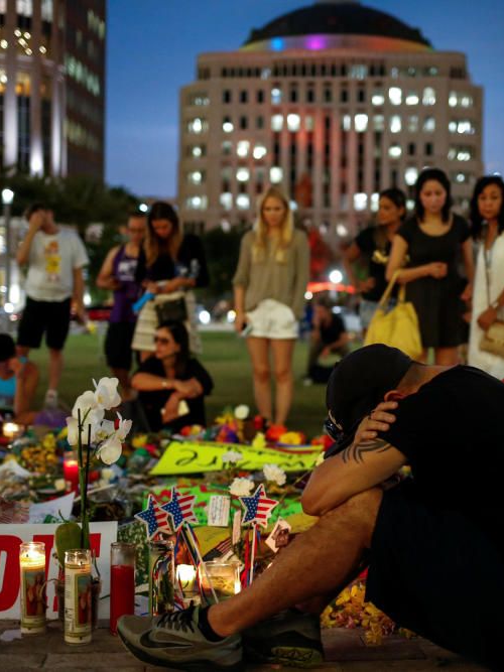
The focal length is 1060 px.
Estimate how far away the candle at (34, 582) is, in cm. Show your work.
Opposite edges: (33, 540), (33, 634)
Physical size ~ 30.8 cm
Size in pixels = 634 - 540 = 94 px
Distance from the camera = focal length * physical size / size in pixels = 1060 * 30.8 / 94 = 347.3 cm
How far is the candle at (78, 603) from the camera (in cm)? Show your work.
Opposite edges: (78, 549), (78, 644)
Physical size ~ 30.6 cm
Size in pixels = 644 - 549 = 95 px
Distance from the camera = focal length * physical size / size in pixels = 1060 * 30.6 / 95 = 341.4 cm
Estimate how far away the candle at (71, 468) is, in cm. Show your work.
Opposite edges: (69, 451), (72, 491)
Physical size ~ 21.4 cm
Size in pixels = sqrt((72 - 69)**2 + (491 - 451)**2) = 40 px
Distance from the camera = focal length * physical size / size in pixels = 1060 * 21.4 / 40 = 567.1 cm
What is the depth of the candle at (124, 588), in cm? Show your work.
Opposite edges: (118, 542), (115, 634)
Physical size ~ 31.1 cm
Size in pixels = sqrt((118 - 115)**2 + (634 - 542)**2) = 92 px
Distance from the camera = focal length * physical size / size in pixels = 1060 * 31.1 / 92 = 358.3 cm
